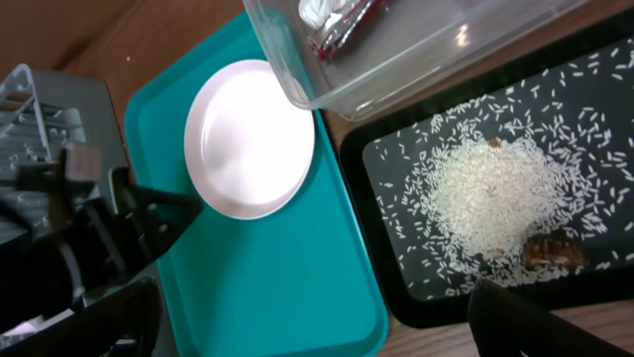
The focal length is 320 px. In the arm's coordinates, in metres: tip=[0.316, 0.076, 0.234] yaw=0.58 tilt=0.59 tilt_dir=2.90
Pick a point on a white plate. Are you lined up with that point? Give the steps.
White plate: pixel (250, 133)
Going straight down, the gripper lands at: (417, 211)
Offset right in the image ~ -0.196 m
Offset up in the image ~ 0.086 m
Image right, in the arm's axes = (cos(yaw), sin(yaw)) = (cos(0.58), sin(0.58)) = (0.836, 0.548)
Image up, in the arm's axes = (-sin(yaw), cos(yaw)) = (-0.548, 0.836)
Move = offset right * image right + offset up * image up = -0.196 * (0.836, 0.548) + 0.086 * (-0.548, 0.836) = (-0.211, -0.036) m
Target = tip + move = (0.316, 0.076) + (-0.211, -0.036) = (0.105, 0.040) m
Distance to move = sqrt((-0.211)**2 + (-0.036)**2) = 0.214 m
Lined up (within 0.02 m)? 0.214 >= 0.02, so no
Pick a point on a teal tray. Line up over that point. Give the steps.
Teal tray: pixel (271, 289)
Going straight down, the gripper lands at: (417, 211)
Offset right in the image ~ -0.166 m
Offset up in the image ~ -0.103 m
Image right, in the arm's axes = (cos(yaw), sin(yaw)) = (cos(0.58), sin(0.58)) = (0.836, 0.548)
Image up, in the arm's axes = (-sin(yaw), cos(yaw)) = (-0.548, 0.836)
Move = offset right * image right + offset up * image up = -0.166 * (0.836, 0.548) + (-0.103) * (-0.548, 0.836) = (-0.082, -0.177) m
Target = tip + move = (0.316, 0.076) + (-0.082, -0.177) = (0.234, -0.101) m
Distance to move = sqrt((-0.082)**2 + (-0.177)**2) = 0.195 m
Lined up before the move (within 0.02 m)? 0.195 >= 0.02, so no
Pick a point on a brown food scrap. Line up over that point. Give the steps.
Brown food scrap: pixel (551, 248)
Going straight down, the gripper lands at: (417, 211)
Offset right in the image ~ 0.106 m
Offset up in the image ~ -0.023 m
Image right, in the arm's axes = (cos(yaw), sin(yaw)) = (cos(0.58), sin(0.58)) = (0.836, 0.548)
Image up, in the arm's axes = (-sin(yaw), cos(yaw)) = (-0.548, 0.836)
Move = offset right * image right + offset up * image up = 0.106 * (0.836, 0.548) + (-0.023) * (-0.548, 0.836) = (0.101, 0.039) m
Target = tip + move = (0.316, 0.076) + (0.101, 0.039) = (0.417, 0.115) m
Distance to move = sqrt(0.101**2 + 0.039**2) = 0.108 m
Lined up before the move (within 0.02 m)? 0.108 >= 0.02, so no
